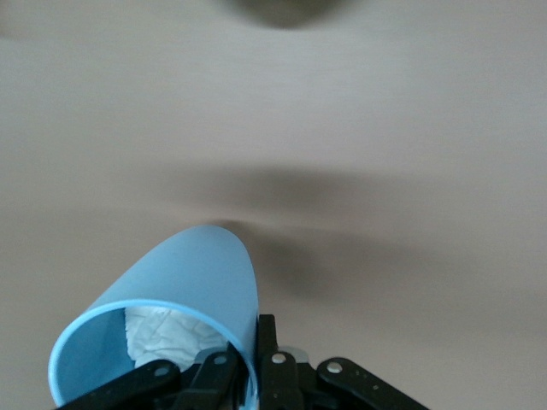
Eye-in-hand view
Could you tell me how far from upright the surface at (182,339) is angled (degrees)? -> 62°
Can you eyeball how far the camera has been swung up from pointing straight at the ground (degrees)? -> 14°
